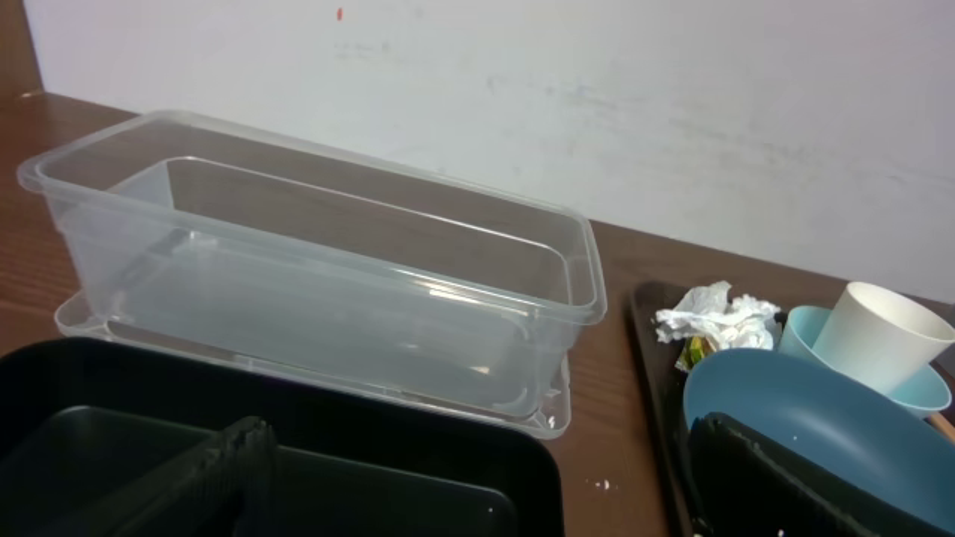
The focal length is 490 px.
**What distance along the pointing axis separates the jaws from the white cup at (884, 336)? A rough figure will do.**
9 inches

**Where's the light-blue dish at (922, 394) relative to the claw, left or right?**
Right

**The white cup at (884, 336): left or right of the hand?**
Right

